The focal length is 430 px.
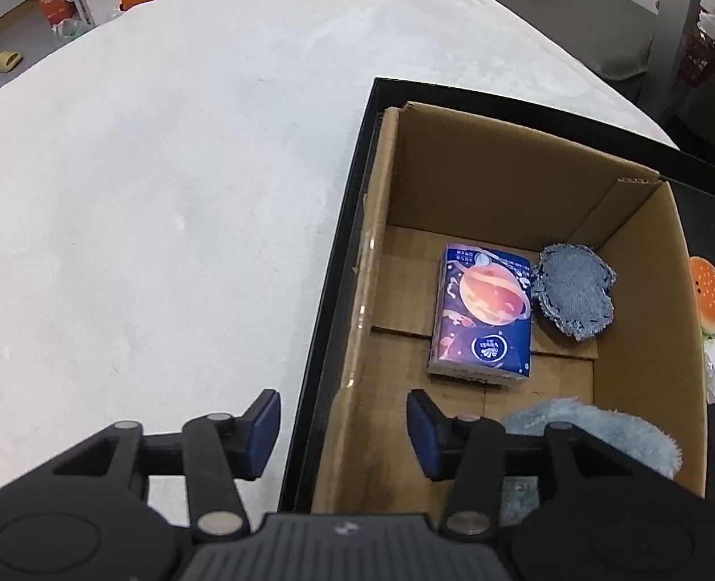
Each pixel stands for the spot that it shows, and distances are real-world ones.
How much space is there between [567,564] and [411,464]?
16.5 centimetres

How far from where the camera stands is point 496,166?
20.1 centimetres

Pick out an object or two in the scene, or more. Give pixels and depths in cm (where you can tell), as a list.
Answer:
- burger plush (708,297): 22.0 cm
- white bed cover (151,173): 29.5 cm
- planet-print tissue pack (483,309): 20.8 cm
- black tray (351,214)
- fluffy light-blue cloth (630,433): 12.5 cm
- cardboard box (511,168): 19.9 cm

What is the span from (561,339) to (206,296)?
0.704ft

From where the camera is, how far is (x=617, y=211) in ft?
0.67

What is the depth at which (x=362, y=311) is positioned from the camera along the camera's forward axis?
0.14 meters

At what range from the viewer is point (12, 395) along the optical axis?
21.2 cm

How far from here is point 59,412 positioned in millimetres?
210

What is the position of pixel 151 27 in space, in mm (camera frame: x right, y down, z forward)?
(-250, -327, 402)

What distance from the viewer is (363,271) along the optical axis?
5.64 inches

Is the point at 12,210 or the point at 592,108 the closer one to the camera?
the point at 12,210

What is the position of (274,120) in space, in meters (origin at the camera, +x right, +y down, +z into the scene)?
(-0.066, -0.137, 0.317)

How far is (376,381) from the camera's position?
219 millimetres

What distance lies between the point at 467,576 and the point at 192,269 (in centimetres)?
24.7

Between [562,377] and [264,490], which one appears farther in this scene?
[562,377]

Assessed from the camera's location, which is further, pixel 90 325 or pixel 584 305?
pixel 90 325

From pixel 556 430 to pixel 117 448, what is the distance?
0.10 metres

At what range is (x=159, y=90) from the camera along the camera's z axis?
342mm
